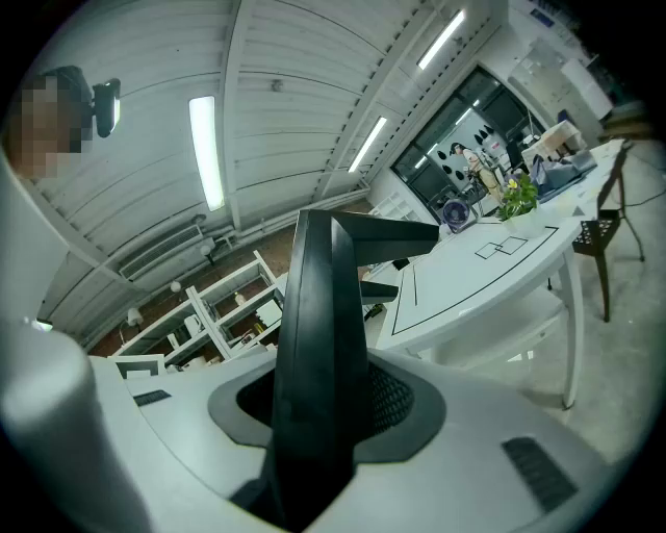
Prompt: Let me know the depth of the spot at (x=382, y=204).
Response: Its depth is about 385.7 centimeters.

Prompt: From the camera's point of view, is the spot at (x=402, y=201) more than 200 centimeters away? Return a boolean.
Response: true

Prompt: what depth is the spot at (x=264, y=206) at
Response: It's roughly 278.6 centimeters from the lens.

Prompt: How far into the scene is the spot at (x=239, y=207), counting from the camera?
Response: About 235.1 centimeters.

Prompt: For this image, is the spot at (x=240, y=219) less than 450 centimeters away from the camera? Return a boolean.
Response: true

